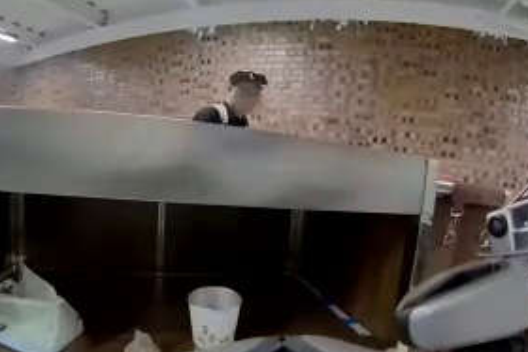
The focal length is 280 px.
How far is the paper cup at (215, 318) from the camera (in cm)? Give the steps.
True span ≈ 6.3 cm
Edges: (191, 318), (238, 318)
Span in pixels = 238 − 191 = 47 px
Distance from the camera = focal length × true span / span in pixels = 280 × 6.3 / 47 = 37.5 cm
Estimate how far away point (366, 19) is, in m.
2.077
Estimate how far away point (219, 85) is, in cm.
241.6
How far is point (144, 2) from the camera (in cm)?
245.6
